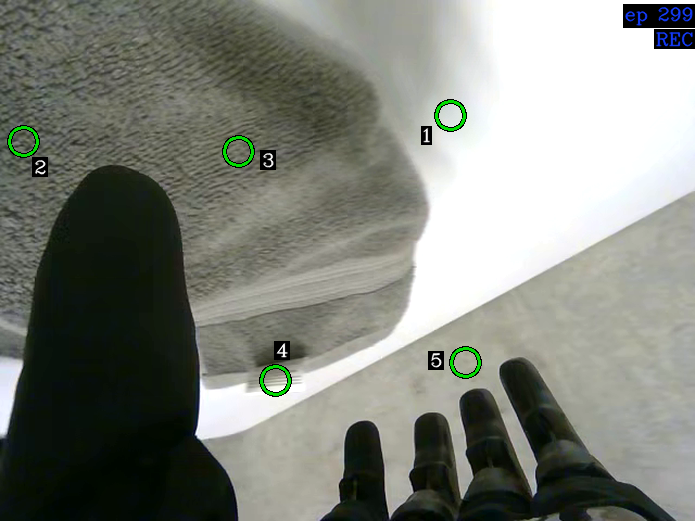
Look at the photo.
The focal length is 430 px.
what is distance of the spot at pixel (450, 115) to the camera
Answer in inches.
The depth is 10.5 inches.
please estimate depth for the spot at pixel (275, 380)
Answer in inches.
About 13.1 inches from the camera.
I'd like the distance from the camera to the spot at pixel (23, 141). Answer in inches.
Approximately 6.3 inches.
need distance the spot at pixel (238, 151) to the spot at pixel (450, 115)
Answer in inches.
Looks like 5.6 inches.
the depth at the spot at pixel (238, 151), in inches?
About 7.4 inches from the camera.
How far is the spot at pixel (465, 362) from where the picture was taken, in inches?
It's 26.6 inches away.
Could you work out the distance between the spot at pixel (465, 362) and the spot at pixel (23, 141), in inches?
25.1 inches or so.
